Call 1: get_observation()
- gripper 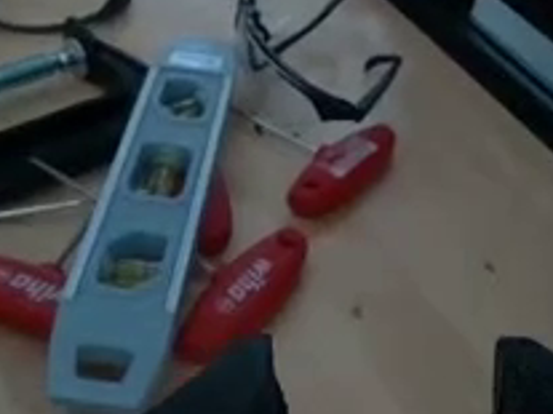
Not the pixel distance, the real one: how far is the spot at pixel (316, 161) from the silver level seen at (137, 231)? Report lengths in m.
Approximately 0.111 m
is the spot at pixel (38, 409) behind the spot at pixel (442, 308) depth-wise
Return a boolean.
False
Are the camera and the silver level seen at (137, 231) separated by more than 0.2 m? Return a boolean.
True
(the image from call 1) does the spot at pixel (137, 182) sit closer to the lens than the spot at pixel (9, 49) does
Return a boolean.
True
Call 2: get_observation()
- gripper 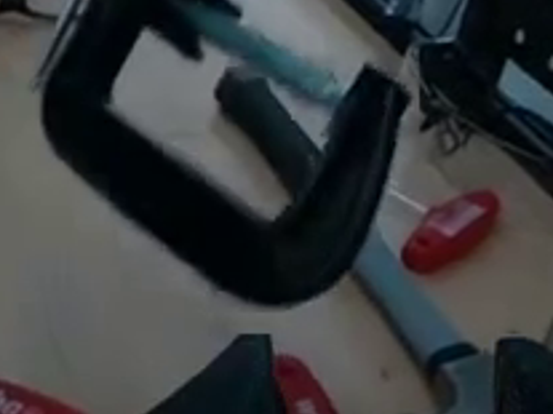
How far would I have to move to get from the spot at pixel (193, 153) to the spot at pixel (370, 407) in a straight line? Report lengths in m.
Approximately 0.185 m
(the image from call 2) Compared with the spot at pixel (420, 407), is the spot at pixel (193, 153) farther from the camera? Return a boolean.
True
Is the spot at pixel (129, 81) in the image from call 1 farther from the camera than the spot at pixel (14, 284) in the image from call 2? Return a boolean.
True
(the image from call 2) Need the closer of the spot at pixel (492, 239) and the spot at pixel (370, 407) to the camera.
The spot at pixel (370, 407)
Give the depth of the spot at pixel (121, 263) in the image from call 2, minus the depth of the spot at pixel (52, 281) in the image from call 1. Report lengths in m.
0.073 m
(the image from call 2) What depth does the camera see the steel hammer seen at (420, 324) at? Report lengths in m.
Approximately 0.372 m
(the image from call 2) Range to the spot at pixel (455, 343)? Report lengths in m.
Approximately 0.363 m
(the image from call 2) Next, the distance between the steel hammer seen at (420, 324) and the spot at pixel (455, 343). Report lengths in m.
Approximately 0.018 m
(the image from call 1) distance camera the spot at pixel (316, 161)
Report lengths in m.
Approximately 0.410 m
